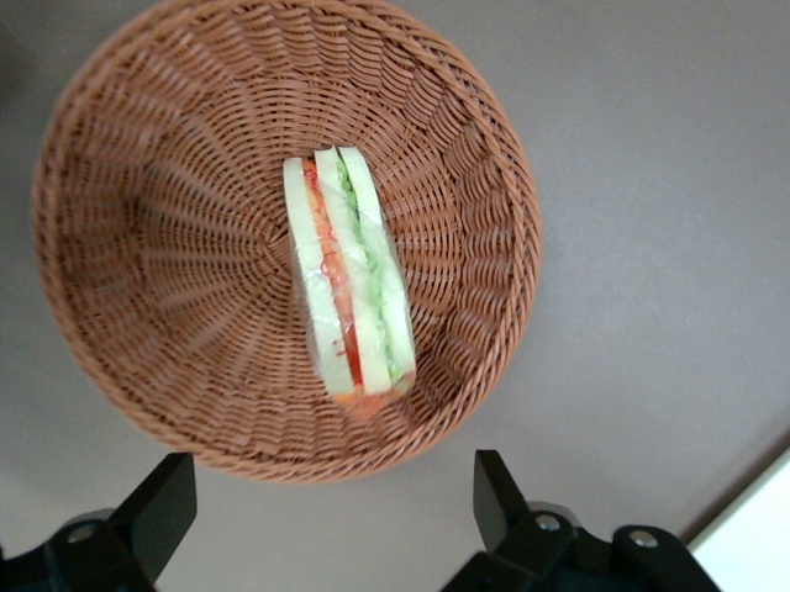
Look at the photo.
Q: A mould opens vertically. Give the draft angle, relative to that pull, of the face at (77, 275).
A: 30°.
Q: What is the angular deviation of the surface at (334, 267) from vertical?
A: 54°.
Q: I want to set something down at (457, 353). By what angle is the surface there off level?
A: 63°.
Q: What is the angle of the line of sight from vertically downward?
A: 12°.
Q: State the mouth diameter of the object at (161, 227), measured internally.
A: 275 mm.
